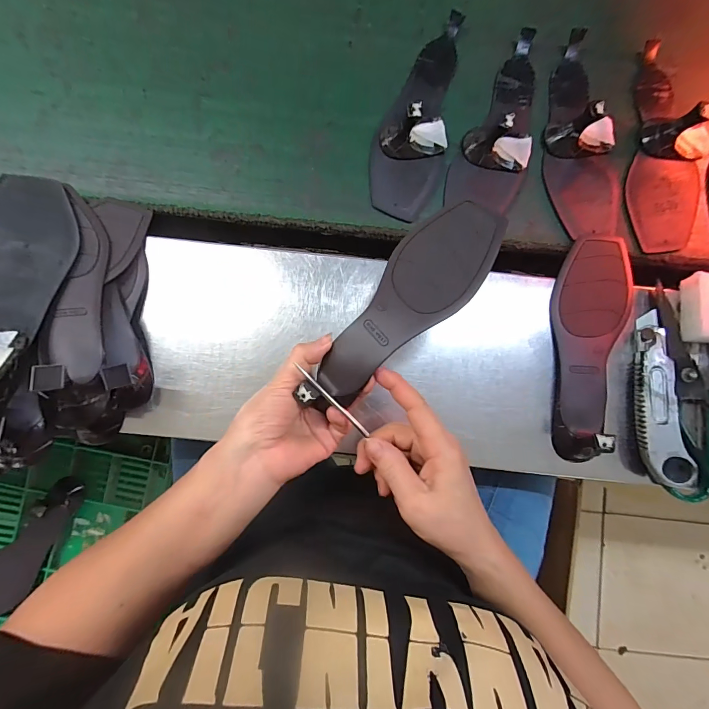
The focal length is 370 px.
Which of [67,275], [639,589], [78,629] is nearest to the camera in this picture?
[78,629]

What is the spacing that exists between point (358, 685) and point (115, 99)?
562mm

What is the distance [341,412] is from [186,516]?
0.438 feet

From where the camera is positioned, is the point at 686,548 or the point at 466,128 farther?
the point at 686,548

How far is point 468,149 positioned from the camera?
397 millimetres

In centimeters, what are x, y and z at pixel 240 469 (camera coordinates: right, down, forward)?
(-8.1, 8.2, 26.0)

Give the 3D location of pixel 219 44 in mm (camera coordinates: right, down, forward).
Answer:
(-150, -343, 405)

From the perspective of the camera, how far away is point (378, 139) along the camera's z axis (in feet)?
1.313

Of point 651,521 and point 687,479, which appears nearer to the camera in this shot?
point 687,479

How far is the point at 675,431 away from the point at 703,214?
0.248m

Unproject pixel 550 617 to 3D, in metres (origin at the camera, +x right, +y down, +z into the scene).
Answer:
(0.147, 0.198, 0.275)

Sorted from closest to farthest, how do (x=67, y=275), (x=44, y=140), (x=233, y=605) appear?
(x=233, y=605) < (x=67, y=275) < (x=44, y=140)

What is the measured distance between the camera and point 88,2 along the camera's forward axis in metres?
0.410

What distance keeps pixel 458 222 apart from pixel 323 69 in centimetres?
26.3

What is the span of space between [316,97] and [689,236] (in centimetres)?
43.6

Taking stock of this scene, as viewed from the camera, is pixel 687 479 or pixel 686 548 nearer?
pixel 687 479

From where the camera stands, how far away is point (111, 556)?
0.261 metres

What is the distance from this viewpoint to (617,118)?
1.364 feet

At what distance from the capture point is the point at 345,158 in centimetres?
40.1

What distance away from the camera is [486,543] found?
0.268 metres

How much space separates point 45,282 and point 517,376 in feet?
1.445

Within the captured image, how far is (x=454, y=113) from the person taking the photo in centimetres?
40.5

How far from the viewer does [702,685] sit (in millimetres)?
1152
